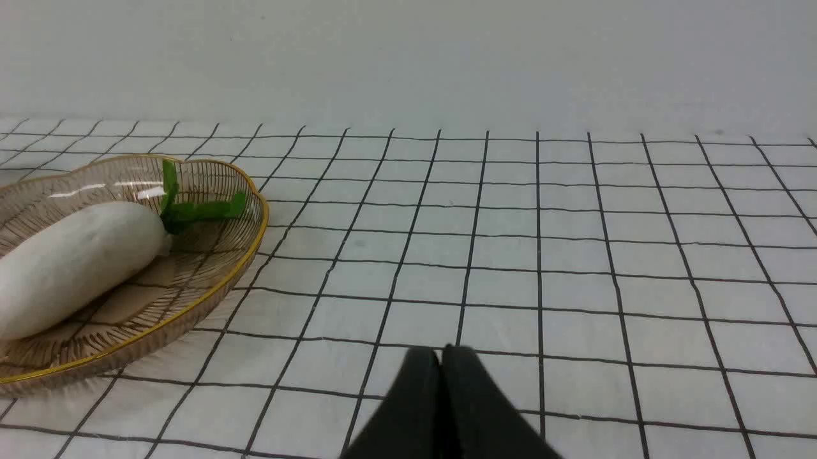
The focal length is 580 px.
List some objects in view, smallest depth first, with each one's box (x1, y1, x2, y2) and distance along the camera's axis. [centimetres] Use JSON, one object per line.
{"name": "white radish", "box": [0, 201, 165, 340], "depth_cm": 34.9}
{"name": "woven basket", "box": [0, 155, 268, 397], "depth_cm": 38.1}

